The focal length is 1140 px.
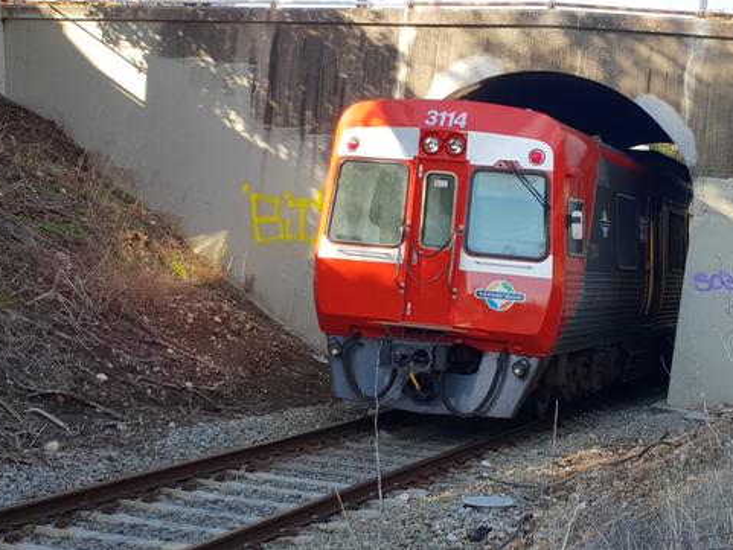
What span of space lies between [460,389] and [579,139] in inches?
114

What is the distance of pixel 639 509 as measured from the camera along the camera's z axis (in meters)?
6.72

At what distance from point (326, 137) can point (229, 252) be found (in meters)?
2.09

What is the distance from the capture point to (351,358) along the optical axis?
11.2 meters

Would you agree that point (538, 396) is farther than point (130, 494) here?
Yes

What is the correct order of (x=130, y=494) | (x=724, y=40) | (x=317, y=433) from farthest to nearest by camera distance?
(x=724, y=40), (x=317, y=433), (x=130, y=494)

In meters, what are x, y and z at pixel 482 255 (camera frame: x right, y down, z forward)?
(1.09, -0.19, 10.72)

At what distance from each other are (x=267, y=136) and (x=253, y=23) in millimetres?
1581

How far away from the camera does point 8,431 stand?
29.5ft

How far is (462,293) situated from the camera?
10.7 m

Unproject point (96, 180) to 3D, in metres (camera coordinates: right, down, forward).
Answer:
(-3.76, -1.32, 15.88)

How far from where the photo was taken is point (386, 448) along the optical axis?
10836 mm

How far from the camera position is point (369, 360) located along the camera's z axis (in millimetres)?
11133

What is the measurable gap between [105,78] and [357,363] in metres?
7.36

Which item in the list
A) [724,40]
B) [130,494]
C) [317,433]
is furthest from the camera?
[724,40]

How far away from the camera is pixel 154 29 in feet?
53.0

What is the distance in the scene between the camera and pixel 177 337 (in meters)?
12.8

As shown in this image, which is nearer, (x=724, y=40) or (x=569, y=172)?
(x=569, y=172)

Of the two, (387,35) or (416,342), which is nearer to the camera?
(416,342)

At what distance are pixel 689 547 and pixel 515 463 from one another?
16.9 feet

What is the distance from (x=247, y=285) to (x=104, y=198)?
2238 millimetres

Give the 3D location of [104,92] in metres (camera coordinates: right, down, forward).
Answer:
(-3.78, -2.64, 16.43)

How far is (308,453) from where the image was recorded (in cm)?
1005
